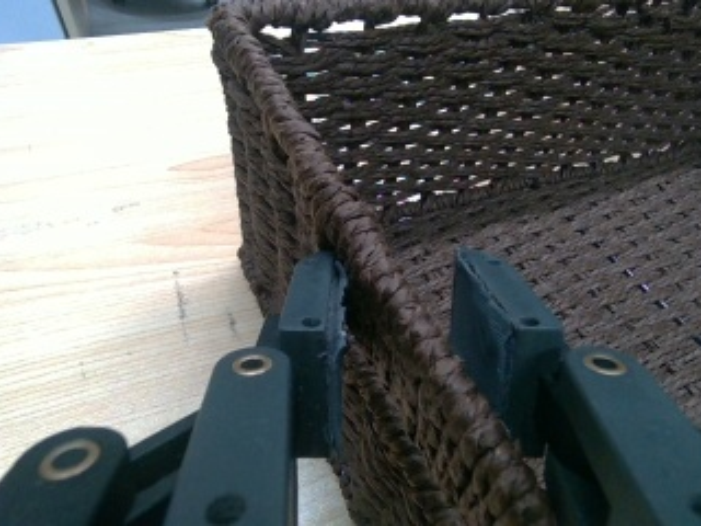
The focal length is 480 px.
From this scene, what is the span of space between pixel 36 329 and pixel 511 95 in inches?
9.82

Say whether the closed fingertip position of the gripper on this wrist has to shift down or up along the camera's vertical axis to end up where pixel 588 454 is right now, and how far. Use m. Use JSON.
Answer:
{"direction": "down", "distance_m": 0.018}

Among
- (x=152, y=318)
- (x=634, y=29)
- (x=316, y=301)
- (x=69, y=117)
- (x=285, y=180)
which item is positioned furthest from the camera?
(x=69, y=117)

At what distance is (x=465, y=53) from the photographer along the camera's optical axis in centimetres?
21.4

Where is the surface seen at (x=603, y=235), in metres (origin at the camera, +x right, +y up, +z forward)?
(0.147, 0.016, 0.275)

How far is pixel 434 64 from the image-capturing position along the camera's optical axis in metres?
0.211

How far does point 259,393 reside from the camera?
2.59 inches

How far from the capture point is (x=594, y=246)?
10.67 inches

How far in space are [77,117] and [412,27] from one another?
0.234 metres

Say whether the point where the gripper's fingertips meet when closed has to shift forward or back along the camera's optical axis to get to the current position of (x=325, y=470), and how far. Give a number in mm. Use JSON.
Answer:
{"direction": "forward", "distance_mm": 67}

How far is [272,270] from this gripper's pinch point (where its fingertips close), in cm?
9.1

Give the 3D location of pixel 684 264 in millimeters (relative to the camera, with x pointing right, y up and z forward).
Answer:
(189, -1, 267)

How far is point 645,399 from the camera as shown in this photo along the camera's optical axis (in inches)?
2.52

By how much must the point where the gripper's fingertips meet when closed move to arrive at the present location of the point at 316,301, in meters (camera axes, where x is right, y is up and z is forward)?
(-0.015, 0.001, -0.030)

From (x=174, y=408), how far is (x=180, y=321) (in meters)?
0.042

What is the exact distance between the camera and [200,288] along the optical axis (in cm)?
23.0

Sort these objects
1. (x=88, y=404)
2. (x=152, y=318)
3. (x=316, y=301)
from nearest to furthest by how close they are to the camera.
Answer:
(x=316, y=301) → (x=88, y=404) → (x=152, y=318)

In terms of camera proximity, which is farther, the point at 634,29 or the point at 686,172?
the point at 686,172

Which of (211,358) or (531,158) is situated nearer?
(211,358)

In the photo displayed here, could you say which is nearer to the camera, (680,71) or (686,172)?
(680,71)

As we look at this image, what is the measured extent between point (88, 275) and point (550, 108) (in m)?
0.252

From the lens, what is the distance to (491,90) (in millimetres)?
234

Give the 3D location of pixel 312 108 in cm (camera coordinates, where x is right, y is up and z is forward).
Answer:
(-1.6, 6.4, 19.8)

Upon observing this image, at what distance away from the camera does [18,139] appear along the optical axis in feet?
0.952

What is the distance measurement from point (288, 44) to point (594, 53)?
16.5 centimetres

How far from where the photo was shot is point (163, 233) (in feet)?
0.825

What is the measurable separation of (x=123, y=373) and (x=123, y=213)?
3.87 inches
